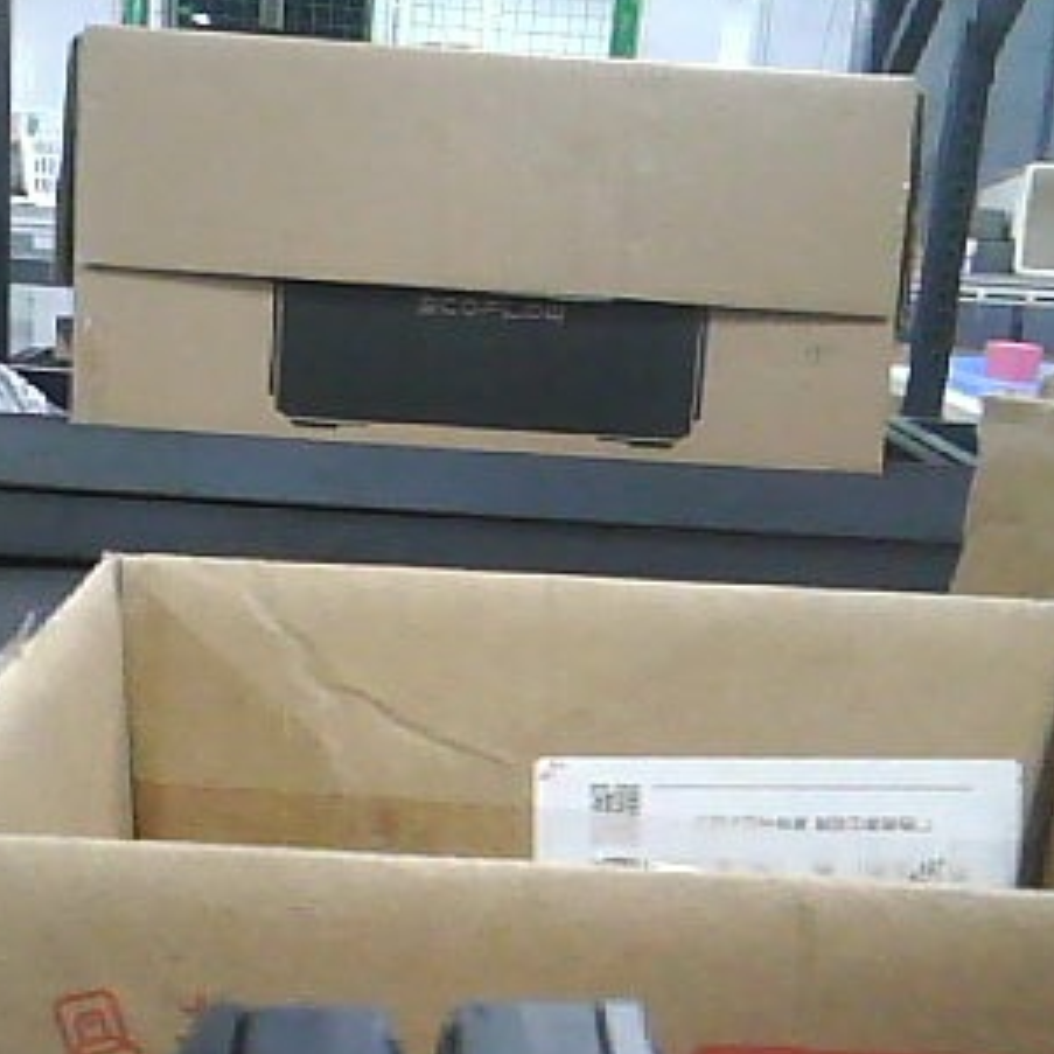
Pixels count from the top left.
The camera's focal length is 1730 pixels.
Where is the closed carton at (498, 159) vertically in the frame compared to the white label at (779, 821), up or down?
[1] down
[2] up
2
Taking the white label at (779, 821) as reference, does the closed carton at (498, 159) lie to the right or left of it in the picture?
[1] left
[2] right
1
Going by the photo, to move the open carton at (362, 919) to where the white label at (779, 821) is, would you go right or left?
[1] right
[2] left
1
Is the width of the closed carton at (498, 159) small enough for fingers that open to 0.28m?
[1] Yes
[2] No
1
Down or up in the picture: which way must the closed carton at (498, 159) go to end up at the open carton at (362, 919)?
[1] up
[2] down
2
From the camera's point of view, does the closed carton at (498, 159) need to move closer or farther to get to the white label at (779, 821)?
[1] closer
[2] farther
1
